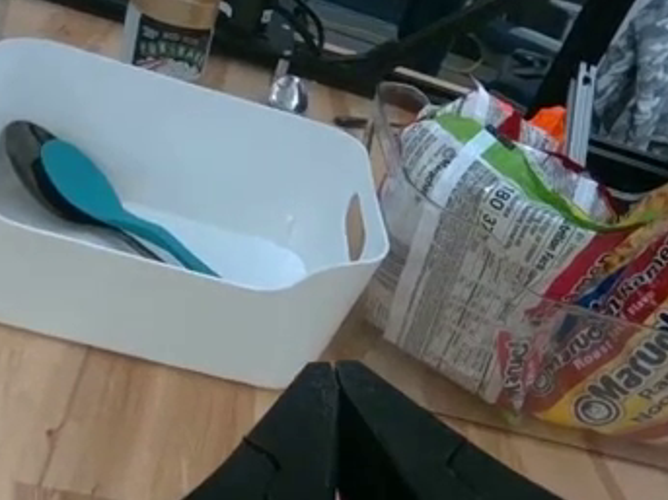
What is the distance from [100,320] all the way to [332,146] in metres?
0.16

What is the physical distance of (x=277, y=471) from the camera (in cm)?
6.5

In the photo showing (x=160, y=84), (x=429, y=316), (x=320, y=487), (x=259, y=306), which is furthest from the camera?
(x=160, y=84)

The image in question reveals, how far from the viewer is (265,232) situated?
39.9 cm

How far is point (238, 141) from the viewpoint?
0.37 metres

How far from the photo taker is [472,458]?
0.232 feet

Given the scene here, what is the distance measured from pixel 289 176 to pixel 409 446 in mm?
315

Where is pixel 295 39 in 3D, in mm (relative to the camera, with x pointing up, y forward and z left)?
(236, 718, 45)

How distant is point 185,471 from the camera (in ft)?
0.80

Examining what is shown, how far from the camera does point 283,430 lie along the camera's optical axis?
0.08 m

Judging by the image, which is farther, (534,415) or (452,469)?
(534,415)

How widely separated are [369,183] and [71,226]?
163 millimetres

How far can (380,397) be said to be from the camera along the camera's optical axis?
3.52 inches

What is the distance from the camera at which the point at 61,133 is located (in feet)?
1.16

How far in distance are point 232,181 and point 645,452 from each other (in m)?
0.28

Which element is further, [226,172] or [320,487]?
[226,172]

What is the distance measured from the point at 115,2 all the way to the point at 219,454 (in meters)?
0.58

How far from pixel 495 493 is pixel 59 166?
0.33 m

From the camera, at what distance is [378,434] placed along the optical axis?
0.08 m

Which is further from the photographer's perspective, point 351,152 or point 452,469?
point 351,152

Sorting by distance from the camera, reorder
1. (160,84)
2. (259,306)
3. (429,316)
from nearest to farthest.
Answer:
(259,306)
(429,316)
(160,84)

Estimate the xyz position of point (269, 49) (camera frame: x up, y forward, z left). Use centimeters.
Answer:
(22.0, 70.1, 7.2)

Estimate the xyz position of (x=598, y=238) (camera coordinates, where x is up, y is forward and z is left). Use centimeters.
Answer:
(0.4, 25.4, -10.2)
